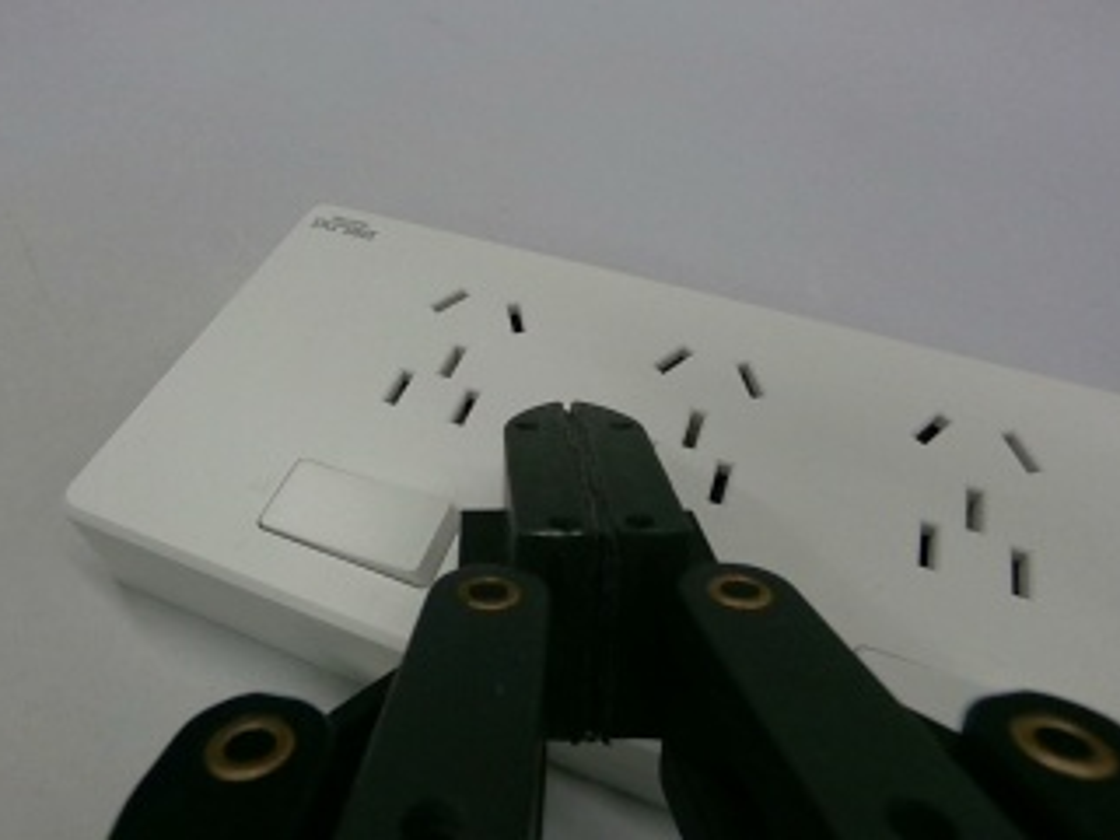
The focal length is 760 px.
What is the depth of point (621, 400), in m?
0.131
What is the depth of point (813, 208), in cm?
20.1
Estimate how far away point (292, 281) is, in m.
0.152
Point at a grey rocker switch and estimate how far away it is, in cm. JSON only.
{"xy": [351, 519], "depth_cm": 11.7}
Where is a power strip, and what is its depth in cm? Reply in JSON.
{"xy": [841, 456], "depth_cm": 12.3}
